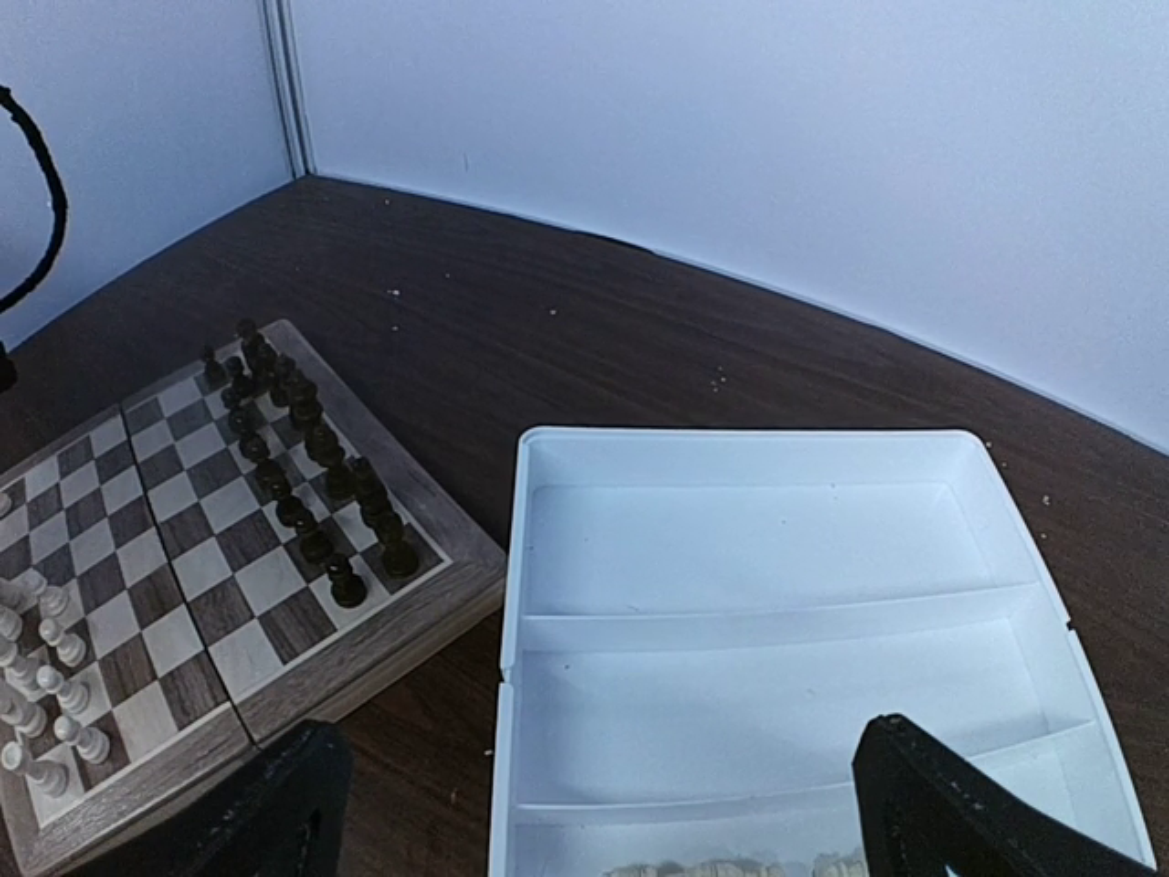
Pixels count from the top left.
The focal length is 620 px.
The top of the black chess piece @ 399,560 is 0.035 meters above the tabletop.
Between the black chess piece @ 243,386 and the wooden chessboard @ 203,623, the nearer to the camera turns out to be the wooden chessboard.
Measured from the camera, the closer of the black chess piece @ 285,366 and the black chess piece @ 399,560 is the black chess piece @ 399,560.
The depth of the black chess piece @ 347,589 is 0.255 meters.
